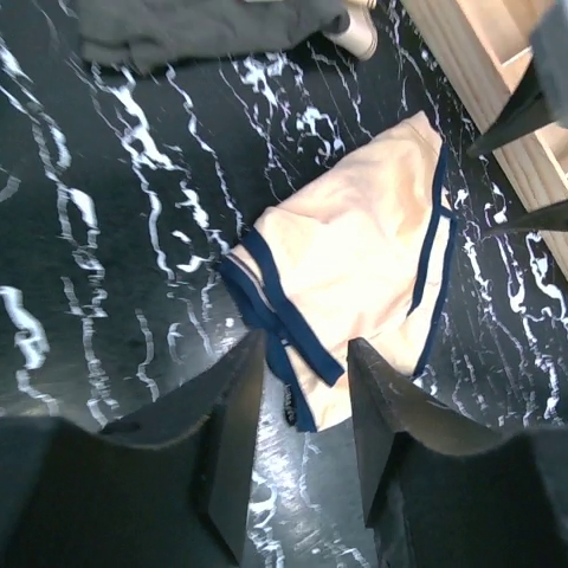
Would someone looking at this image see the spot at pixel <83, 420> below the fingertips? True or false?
True.

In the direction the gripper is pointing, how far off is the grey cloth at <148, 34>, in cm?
It's 24.0cm.

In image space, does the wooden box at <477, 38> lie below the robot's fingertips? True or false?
False.

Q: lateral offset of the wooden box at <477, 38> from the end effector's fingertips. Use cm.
Probably 13.6cm right.

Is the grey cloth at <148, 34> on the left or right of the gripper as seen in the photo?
Left, no doubt.

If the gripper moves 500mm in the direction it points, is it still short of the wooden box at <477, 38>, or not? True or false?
false

